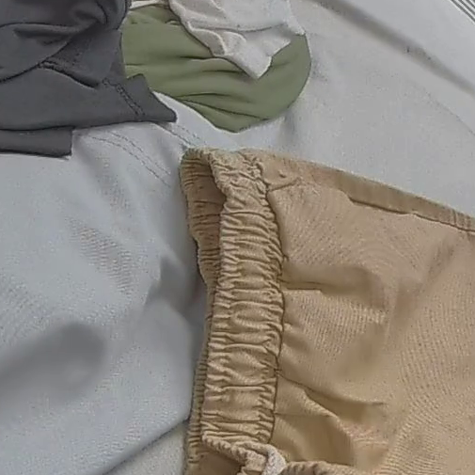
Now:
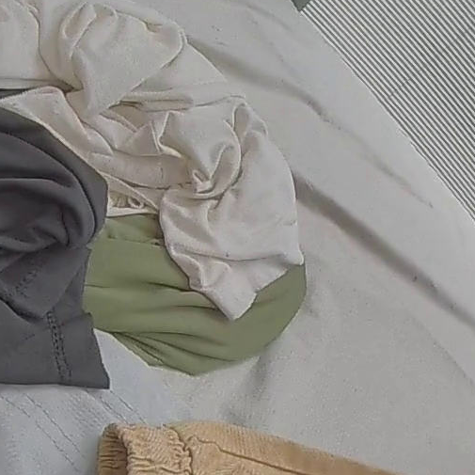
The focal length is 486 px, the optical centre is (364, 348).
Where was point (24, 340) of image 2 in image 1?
[93, 97]
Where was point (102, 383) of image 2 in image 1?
[170, 117]
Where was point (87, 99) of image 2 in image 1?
out of view
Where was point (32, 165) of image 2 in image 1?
out of view
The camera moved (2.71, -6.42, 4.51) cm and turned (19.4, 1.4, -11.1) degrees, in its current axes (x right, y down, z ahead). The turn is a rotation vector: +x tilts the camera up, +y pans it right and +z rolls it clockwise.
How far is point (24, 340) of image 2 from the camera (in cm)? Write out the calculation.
Same point in image 1: (93, 97)
Lens distortion: too large to triangulate
Depth by eye ≈ 17.0 cm
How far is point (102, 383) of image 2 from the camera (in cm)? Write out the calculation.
Same point in image 1: (170, 117)
Lens distortion: too large to triangulate
Depth by eye ≈ 18.5 cm
